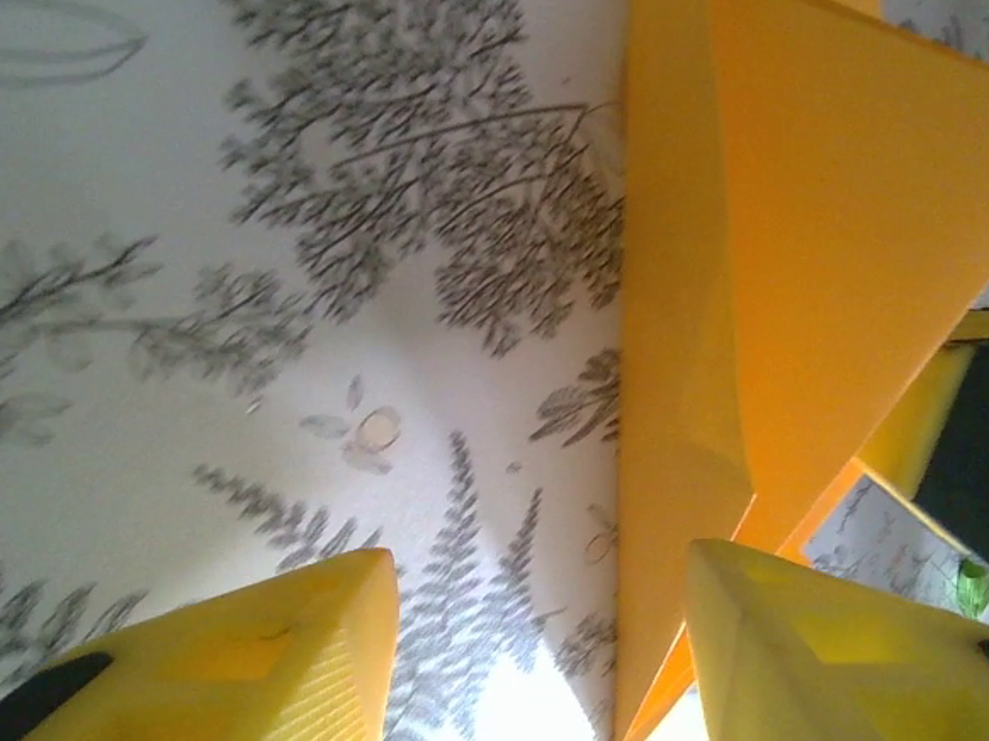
After going 2 in forward, am I still short of the spot near x=828, y=231? Return JSON.
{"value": false}
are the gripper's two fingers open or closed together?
open, with a gap between
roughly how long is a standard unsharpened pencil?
about 19 cm
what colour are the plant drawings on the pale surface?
mostly dark grey
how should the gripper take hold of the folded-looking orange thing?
grip it gently by an edge so it doesn't get bent or crushed.
Lining up with the spot near x=828, y=231 — what's the left/right and up/down move for the gripper? In inches, please. Roughly is fine. Return JSON. Positive means right and down.
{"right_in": 2, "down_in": -2}
